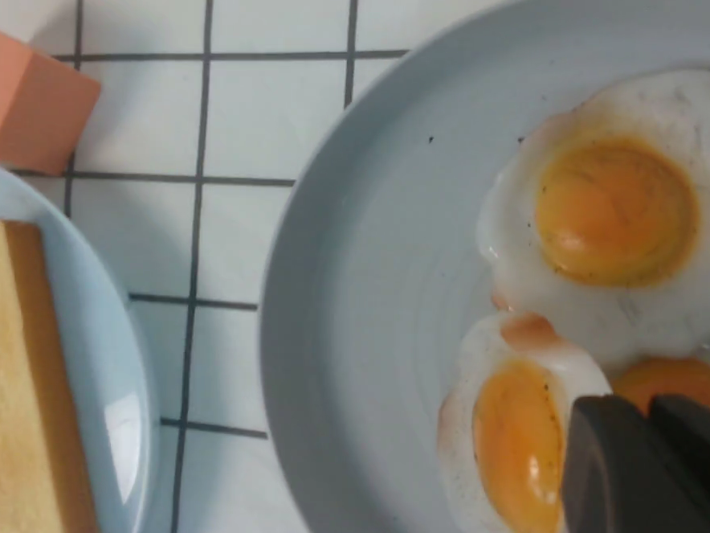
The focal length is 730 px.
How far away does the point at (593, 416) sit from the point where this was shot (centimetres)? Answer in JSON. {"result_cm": 10.3}
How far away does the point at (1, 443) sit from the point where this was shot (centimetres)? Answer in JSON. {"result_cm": 23.2}
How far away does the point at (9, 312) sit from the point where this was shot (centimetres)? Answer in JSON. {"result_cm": 23.6}
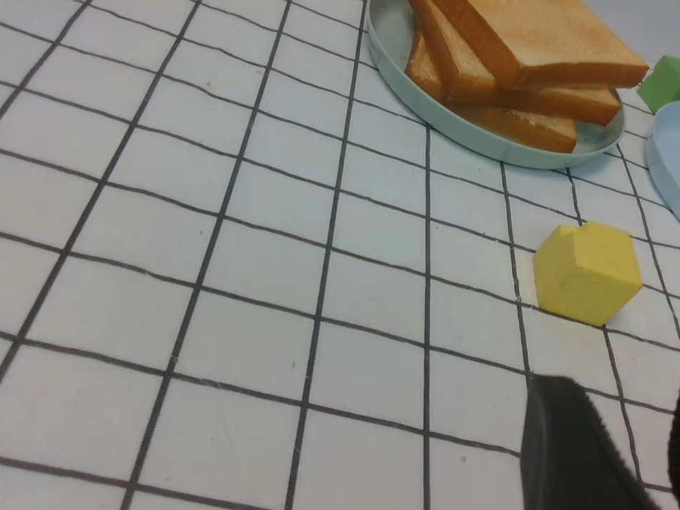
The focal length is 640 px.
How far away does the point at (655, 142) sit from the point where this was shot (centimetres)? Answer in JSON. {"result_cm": 42.3}
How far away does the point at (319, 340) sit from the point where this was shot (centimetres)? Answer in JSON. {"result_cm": 23.8}
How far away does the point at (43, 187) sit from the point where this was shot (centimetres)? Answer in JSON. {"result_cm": 24.1}
